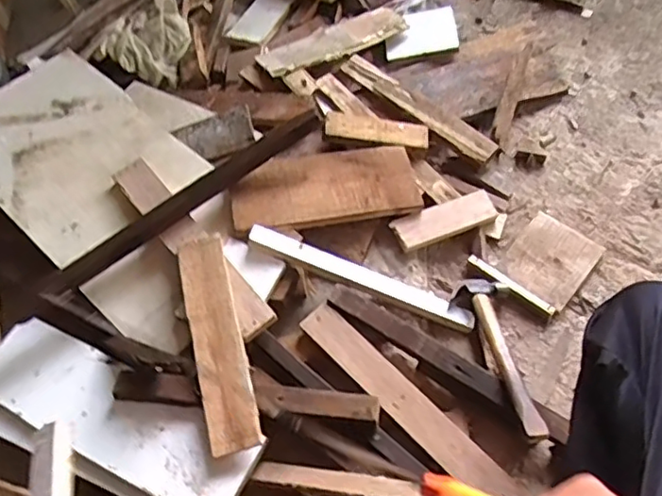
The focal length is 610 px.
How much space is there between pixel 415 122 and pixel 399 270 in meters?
0.267

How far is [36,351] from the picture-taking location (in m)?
0.832

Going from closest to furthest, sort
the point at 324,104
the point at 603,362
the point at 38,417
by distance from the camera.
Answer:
the point at 603,362 < the point at 38,417 < the point at 324,104

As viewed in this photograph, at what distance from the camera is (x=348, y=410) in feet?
2.416

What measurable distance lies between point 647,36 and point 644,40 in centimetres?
1.6

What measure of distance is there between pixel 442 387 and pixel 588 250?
0.320 meters

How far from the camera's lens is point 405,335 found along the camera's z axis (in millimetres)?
813

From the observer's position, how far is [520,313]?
872mm

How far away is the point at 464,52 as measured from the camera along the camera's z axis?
110.0 centimetres

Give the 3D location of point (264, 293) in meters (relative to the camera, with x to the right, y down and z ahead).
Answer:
(-0.091, 0.063, 0.835)

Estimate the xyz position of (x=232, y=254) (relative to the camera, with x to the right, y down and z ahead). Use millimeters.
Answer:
(-136, 8, 842)

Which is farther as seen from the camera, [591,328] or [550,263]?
[550,263]

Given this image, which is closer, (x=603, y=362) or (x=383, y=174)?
(x=603, y=362)

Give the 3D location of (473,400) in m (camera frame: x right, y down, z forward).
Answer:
(0.189, 0.202, 0.799)

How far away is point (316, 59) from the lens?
1.056 metres

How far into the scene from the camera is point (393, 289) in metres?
0.868

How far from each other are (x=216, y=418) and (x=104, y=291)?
0.260 m

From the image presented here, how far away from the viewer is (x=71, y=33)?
1064 millimetres

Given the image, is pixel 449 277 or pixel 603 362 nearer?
pixel 603 362

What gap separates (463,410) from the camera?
2.639 ft

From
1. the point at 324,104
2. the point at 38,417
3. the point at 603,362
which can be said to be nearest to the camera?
the point at 603,362

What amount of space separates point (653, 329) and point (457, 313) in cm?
33.4

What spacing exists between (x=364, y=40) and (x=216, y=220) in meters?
0.461
